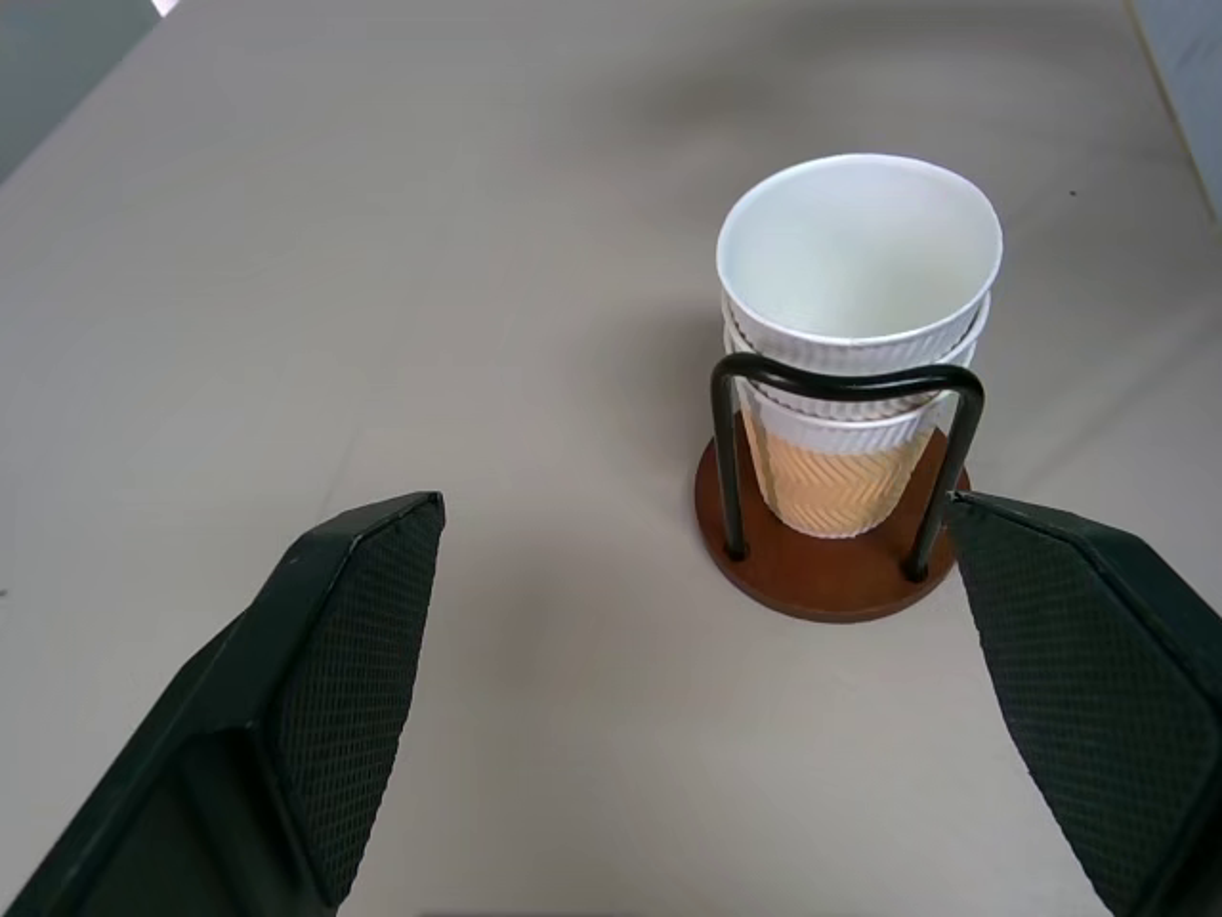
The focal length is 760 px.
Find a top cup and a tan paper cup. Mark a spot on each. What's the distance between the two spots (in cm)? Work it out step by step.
Top cup: pixel (860, 258), depth ~ 23.6 cm
Tan paper cup: pixel (833, 476), depth ~ 23.0 cm
Offset across the image ~ 6.9 cm
Depth offset = 23.6 - 23.0 = 0.6 cm
Total distance = sqrt(offset across the image**2 + depth offset**2) = sqrt(6.9**2 + 0.6**2) = 6.9 cm
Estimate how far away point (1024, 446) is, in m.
0.295
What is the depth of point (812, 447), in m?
0.220
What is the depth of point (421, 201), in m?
0.452
